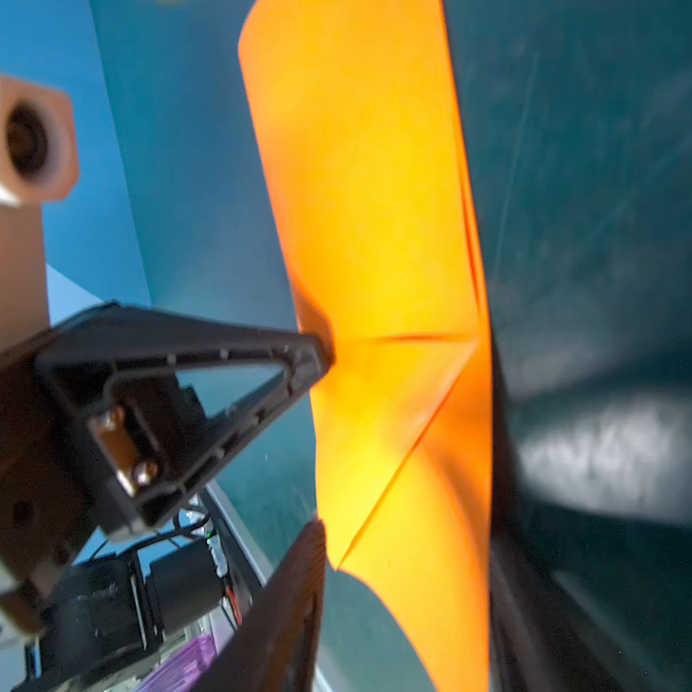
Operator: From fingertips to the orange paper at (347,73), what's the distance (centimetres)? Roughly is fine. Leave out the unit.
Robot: 11
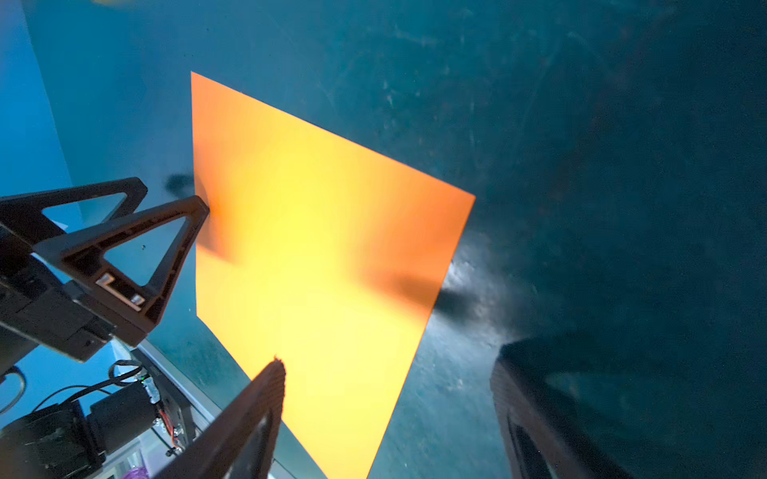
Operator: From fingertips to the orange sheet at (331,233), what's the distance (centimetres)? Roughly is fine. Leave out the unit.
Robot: 6
